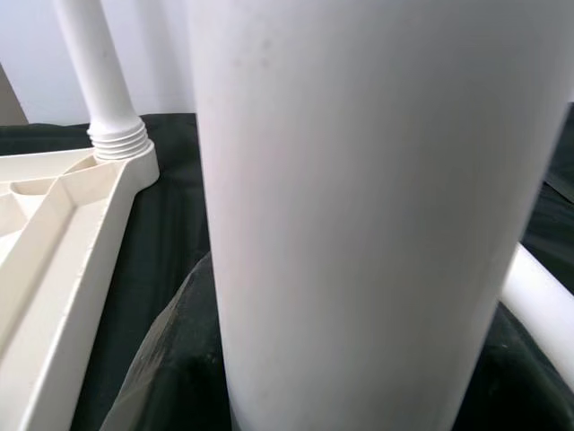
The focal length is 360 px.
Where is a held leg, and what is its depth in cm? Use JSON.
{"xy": [359, 206], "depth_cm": 4.5}
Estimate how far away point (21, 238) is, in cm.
23.9
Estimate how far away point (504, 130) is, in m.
0.044
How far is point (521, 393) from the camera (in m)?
0.057
